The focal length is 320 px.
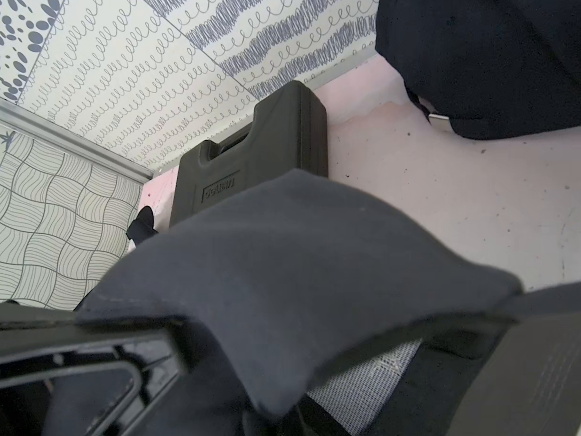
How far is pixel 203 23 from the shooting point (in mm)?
394

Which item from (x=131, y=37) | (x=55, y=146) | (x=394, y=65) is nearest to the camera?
(x=394, y=65)

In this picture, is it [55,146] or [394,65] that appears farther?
[55,146]

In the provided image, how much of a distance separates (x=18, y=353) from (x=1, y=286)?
628 millimetres

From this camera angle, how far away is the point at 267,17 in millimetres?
383

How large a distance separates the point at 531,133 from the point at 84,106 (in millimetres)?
637

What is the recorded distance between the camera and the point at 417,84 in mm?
269

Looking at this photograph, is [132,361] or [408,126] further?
[408,126]

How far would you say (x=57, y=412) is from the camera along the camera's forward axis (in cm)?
8.4

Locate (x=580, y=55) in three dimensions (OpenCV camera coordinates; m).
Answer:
(0.168, -0.088, 0.204)

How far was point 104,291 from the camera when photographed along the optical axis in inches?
3.26

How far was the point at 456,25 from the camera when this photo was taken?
243mm

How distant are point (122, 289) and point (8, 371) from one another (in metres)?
0.035

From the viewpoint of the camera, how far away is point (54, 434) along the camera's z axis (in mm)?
85

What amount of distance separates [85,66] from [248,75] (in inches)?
9.97

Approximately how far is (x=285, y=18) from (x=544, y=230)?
0.327 meters

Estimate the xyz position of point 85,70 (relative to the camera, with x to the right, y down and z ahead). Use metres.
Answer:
(-0.321, -0.214, 0.476)

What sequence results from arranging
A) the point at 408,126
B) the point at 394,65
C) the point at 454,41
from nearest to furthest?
the point at 454,41
the point at 394,65
the point at 408,126

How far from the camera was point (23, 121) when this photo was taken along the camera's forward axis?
0.572 m

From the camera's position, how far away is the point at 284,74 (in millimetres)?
457

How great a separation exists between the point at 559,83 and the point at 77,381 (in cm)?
28.9

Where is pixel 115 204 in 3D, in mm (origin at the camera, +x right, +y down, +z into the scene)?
(-403, -29, 699)

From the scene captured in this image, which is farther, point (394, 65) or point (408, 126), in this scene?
point (408, 126)
